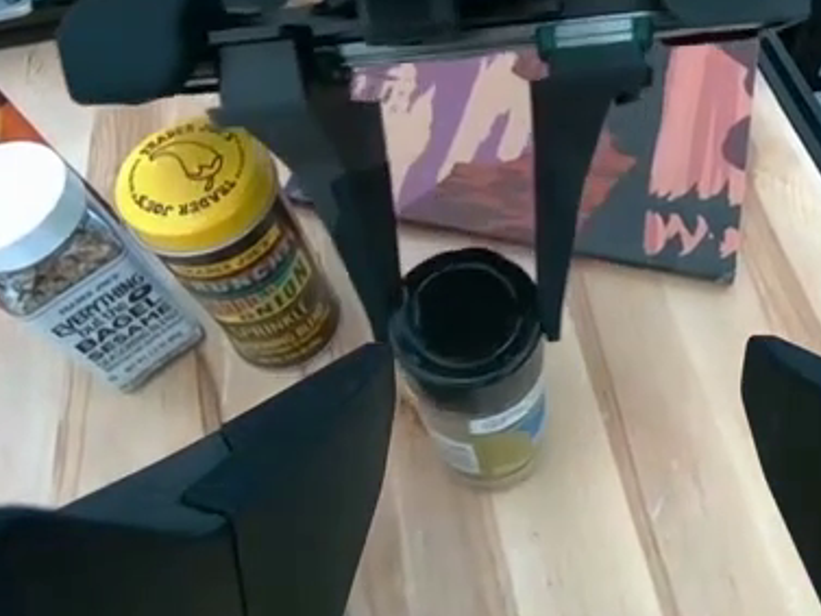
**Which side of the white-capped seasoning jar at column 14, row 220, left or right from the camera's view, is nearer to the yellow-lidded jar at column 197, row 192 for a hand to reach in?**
Right.

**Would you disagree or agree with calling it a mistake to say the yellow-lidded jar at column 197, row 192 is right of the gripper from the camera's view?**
Agree.

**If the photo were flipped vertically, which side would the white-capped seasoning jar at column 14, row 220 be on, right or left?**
Left.

